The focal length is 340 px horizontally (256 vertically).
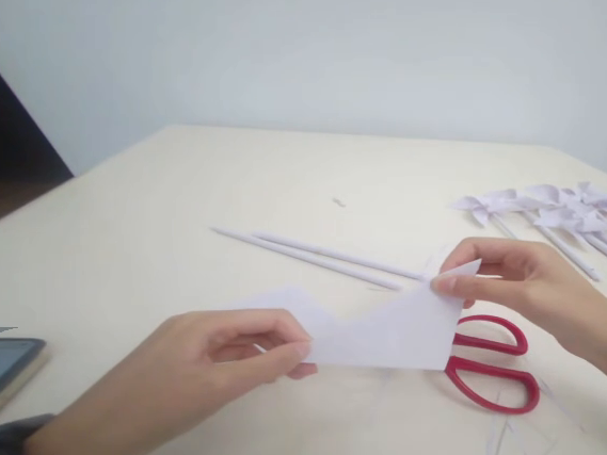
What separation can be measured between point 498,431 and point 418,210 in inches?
14.65

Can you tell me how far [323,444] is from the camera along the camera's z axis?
0.622 feet

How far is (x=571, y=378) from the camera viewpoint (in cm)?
19.6

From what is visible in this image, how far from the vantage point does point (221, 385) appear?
0.145 meters

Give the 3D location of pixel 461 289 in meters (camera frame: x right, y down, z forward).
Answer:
(0.085, 0.045, 0.169)

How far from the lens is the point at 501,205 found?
460 millimetres

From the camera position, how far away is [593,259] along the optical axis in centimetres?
33.3

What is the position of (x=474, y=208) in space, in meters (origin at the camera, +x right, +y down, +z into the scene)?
(0.246, -0.041, 0.460)

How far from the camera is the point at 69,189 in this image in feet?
1.930

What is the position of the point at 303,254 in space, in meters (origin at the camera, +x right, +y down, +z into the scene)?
(0.001, 0.039, 0.383)

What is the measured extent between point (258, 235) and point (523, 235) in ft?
1.125

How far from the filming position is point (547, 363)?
213 millimetres

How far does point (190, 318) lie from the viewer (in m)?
0.177

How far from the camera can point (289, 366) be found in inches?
6.31

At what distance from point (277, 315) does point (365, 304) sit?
130 mm
